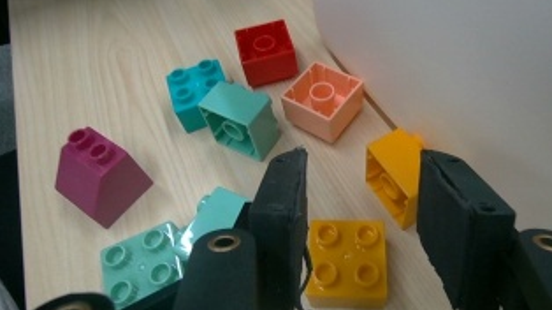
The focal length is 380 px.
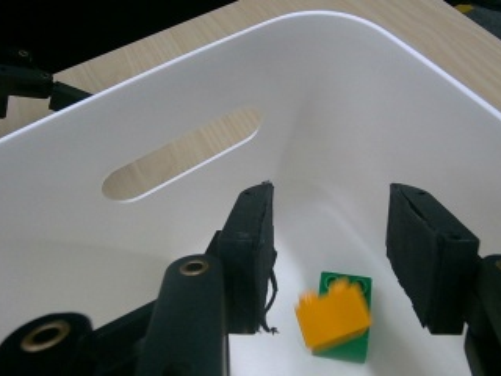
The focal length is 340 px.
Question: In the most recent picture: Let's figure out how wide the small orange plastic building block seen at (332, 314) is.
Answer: About 0.027 m across.

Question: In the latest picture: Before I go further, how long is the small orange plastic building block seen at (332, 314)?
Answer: Maybe 0.039 m.

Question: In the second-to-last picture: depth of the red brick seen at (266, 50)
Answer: Maybe 0.223 m.

